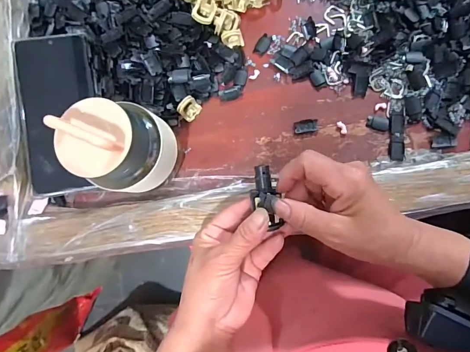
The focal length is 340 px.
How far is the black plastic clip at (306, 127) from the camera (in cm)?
34.8
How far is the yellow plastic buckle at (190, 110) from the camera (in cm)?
35.1
